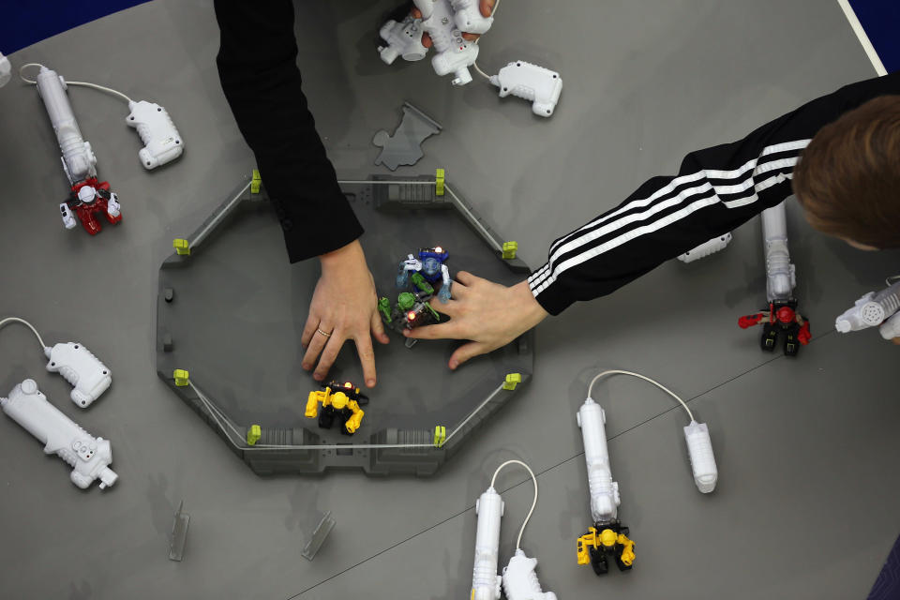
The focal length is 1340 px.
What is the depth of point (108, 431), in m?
1.774
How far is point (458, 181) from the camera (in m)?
1.893
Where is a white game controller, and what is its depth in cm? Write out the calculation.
Position in the image: (530, 85)
Edges: (499, 72), (559, 97)
Span in pixels = sqrt((559 - 499)^2 + (97 - 72)^2) = 65 px
True span: about 9.3 cm
Depth = focal length * true span / span in pixels = 1340 * 9.3 / 65 = 191.7 cm
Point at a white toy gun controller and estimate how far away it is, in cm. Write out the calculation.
Position in the image: (66, 127)
Edges: (43, 67), (95, 186)
Span in pixels = sqrt((95 - 43)^2 + (186 - 67)^2) = 130 px
True span: about 18.1 cm
Depth = focal length * true span / span in pixels = 1340 * 18.1 / 130 = 186.6 cm
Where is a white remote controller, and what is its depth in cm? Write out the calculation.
Position in the image: (597, 462)
Edges: (588, 398), (607, 521)
Span in pixels = sqrt((607 - 588)^2 + (521 - 398)^2) = 124 px
True span: about 16.1 cm
Depth = focal length * true span / span in pixels = 1340 * 16.1 / 124 = 174.0 cm
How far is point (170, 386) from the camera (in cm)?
177.8
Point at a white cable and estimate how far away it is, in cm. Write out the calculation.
Position in the image: (74, 82)
Edges: (19, 69), (130, 98)
Span in pixels = sqrt((130 - 19)^2 + (98 - 69)^2) = 115 px
True span: about 16.5 cm
Depth = focal length * true span / span in pixels = 1340 * 16.5 / 115 = 192.3 cm
